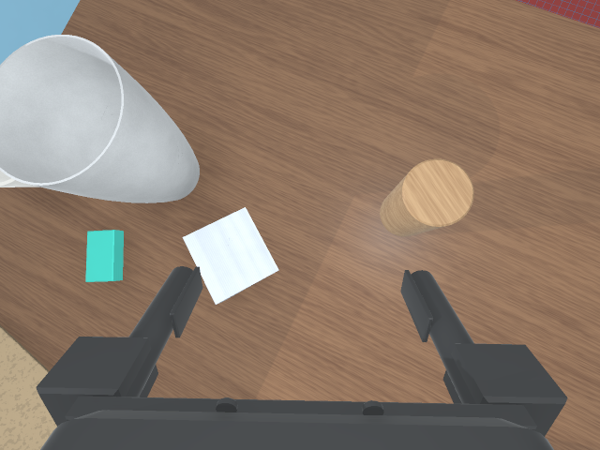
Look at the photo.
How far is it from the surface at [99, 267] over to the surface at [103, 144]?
110 millimetres

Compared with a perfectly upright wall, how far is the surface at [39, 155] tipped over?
2 degrees

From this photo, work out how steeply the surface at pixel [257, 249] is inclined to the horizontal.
15 degrees

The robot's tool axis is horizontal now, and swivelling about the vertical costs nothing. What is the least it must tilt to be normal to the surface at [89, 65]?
2 degrees

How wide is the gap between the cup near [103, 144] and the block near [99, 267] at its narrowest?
40 millimetres

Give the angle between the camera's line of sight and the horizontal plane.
82 degrees

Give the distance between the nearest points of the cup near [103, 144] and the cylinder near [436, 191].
156 millimetres

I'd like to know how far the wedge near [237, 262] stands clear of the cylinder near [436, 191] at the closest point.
101 millimetres

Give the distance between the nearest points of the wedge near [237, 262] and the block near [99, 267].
66 millimetres

